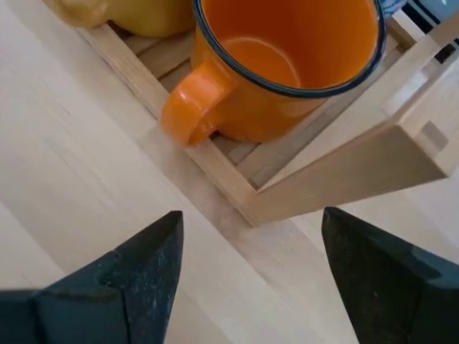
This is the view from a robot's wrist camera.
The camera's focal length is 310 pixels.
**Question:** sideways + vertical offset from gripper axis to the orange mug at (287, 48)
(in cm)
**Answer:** 3.9 centimetres right; 6.2 centimetres up

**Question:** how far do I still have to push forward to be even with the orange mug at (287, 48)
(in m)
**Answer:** about 0.172 metres

